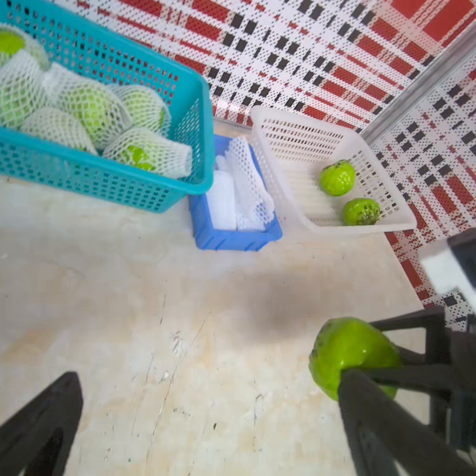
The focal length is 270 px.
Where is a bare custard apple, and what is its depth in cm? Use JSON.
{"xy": [348, 355], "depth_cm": 23.4}
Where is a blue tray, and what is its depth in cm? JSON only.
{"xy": [237, 242], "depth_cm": 40.6}
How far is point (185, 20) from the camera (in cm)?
48.1
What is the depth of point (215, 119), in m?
0.648
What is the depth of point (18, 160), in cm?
30.4
